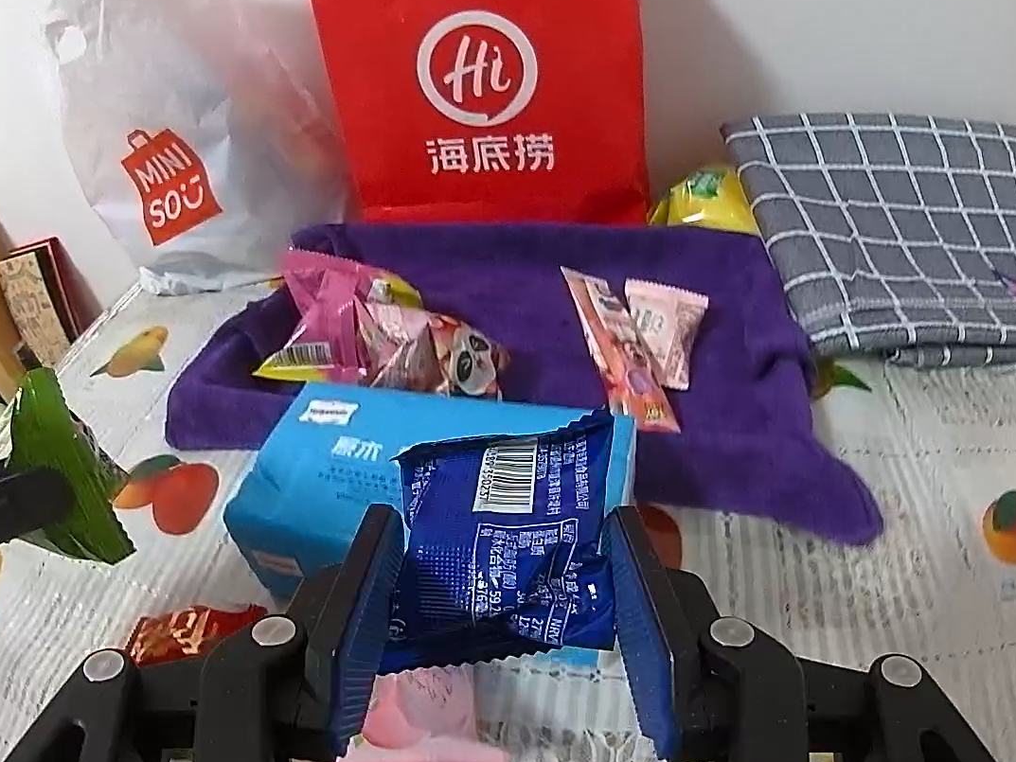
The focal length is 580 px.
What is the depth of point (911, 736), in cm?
5.1
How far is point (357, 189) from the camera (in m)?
0.49
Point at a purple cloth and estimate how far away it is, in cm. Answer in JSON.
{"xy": [746, 452], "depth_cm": 23.9}
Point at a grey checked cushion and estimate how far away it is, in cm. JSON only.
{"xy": [915, 239], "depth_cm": 35.1}
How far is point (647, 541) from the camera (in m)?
0.10
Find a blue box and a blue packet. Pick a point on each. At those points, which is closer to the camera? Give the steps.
Blue box: at (294, 516), depth ≈ 20.9 cm
Blue packet: at (504, 567), depth ≈ 11.0 cm
Comparison: 11.0 < 20.9
Closer: blue packet
